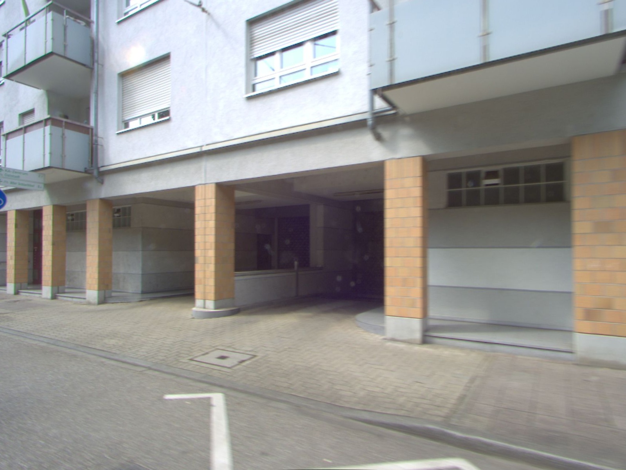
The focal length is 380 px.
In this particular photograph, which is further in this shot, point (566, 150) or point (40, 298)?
point (40, 298)

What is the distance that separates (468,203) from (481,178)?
19.3 inches

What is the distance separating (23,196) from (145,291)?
5718mm

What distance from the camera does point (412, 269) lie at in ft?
19.4

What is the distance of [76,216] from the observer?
14.2 meters

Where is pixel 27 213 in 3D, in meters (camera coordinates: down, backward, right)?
(-0.73, -13.85, -10.01)

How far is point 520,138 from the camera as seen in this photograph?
5144mm

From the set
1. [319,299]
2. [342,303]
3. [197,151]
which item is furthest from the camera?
[319,299]

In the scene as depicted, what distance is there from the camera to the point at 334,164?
22.0ft

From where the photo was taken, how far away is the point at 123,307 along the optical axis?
32.6 ft

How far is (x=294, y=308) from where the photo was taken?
9096 millimetres

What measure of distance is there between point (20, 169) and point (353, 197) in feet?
29.5

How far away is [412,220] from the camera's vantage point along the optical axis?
5947 millimetres

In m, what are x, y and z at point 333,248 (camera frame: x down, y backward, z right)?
(0.45, -12.62, 0.67)

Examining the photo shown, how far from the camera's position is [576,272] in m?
5.83

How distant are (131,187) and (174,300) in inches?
120

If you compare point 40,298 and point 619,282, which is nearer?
point 619,282

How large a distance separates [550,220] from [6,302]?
544 inches

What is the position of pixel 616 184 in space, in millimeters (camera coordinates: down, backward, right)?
(-589, -4579, 3707)

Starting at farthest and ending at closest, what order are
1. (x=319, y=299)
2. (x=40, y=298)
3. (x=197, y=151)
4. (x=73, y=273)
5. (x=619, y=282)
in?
1. (x=73, y=273)
2. (x=40, y=298)
3. (x=319, y=299)
4. (x=197, y=151)
5. (x=619, y=282)

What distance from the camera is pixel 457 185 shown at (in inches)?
273

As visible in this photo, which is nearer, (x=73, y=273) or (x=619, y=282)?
(x=619, y=282)

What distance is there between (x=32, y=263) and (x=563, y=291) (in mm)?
18605
